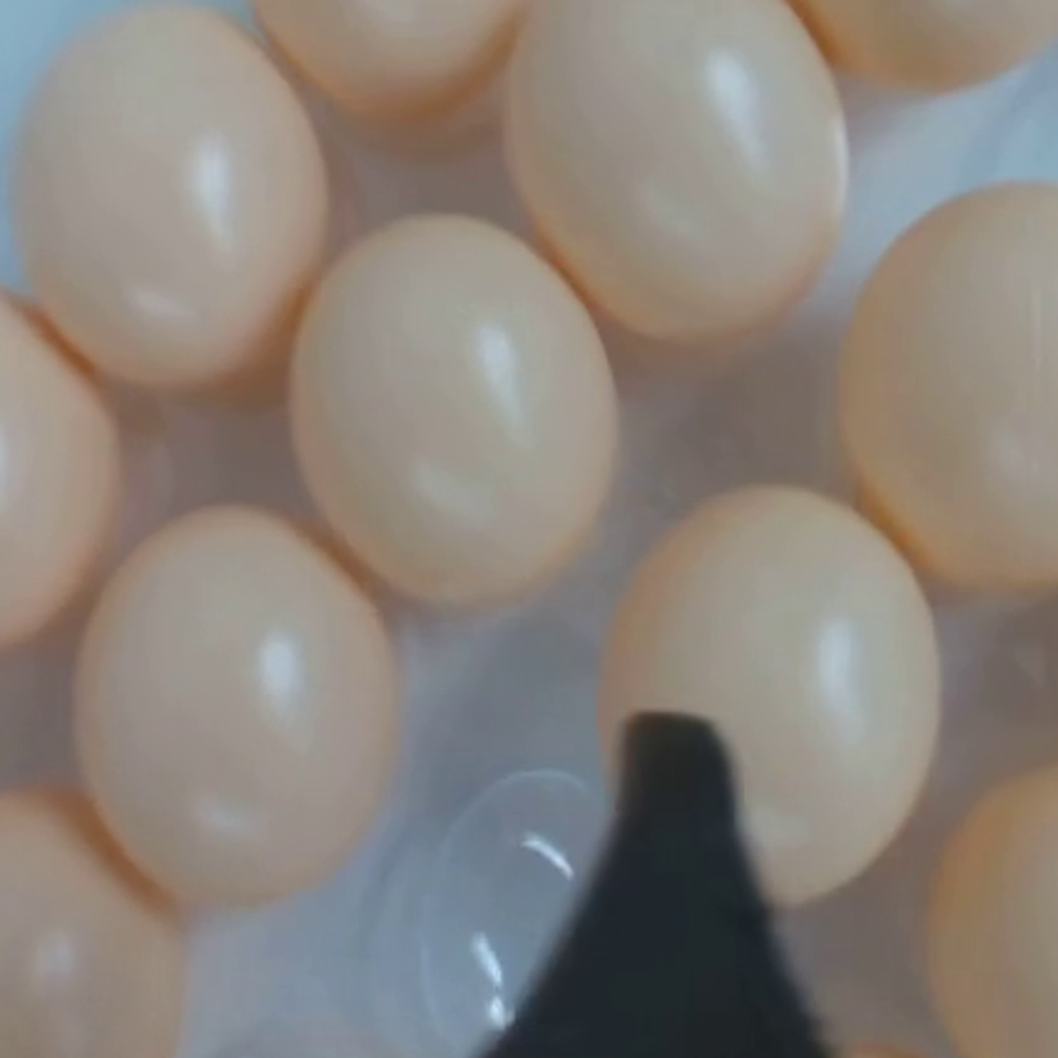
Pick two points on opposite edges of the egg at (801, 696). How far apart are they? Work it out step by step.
Actual size: about 4.2 cm
Edge pixels: (639, 570), (920, 788)
Size in pixels = sqrt((920 - 639)^2 + (788 - 570)^2) = 356 px
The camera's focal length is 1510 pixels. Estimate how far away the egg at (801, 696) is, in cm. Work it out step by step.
Depth = focal length * actual size / size in pixels = 1510 * 4.2 / 356 = 17.8 cm
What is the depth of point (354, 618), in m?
0.20
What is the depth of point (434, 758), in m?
0.23
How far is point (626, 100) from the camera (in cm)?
18.2
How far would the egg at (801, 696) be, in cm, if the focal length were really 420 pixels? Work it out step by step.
Depth = focal length * actual size / size in pixels = 420 * 4.2 / 356 = 5.0 cm
